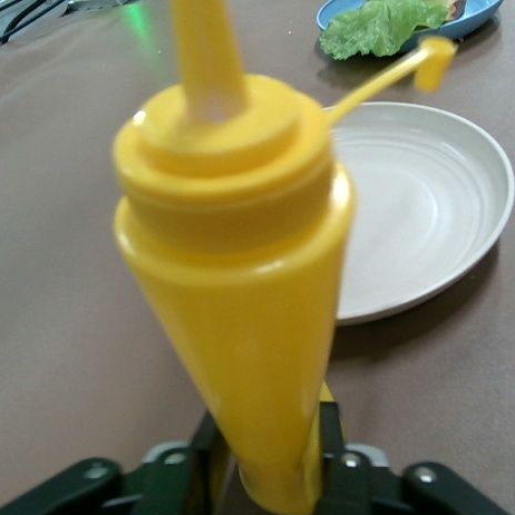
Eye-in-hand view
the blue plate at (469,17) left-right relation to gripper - Right
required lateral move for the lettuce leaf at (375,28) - Right
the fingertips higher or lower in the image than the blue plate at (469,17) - Lower
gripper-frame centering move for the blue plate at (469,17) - Right: 0.163 metres, up: 0.262 metres
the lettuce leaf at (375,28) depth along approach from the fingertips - 0.257 metres
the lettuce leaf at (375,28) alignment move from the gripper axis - Right: 0.077 metres, up: 0.252 metres
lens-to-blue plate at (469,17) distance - 0.389 metres
